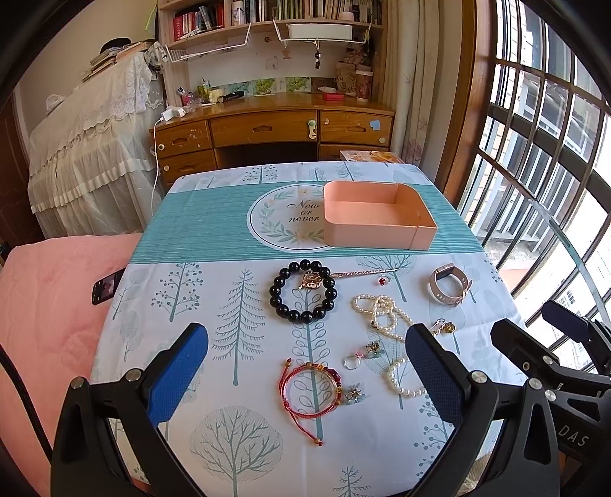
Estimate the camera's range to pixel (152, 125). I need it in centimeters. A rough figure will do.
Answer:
The depth is 96 cm.
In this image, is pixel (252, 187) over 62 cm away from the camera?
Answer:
nope
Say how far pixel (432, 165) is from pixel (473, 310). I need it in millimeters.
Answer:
I'd say 844 mm.
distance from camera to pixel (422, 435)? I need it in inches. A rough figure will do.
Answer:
About 7 in.
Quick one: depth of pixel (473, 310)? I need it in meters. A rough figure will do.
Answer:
The camera is 0.27 m from pixel (473, 310).
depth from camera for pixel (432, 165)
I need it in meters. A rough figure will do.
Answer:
The camera is 0.88 m from pixel (432, 165).
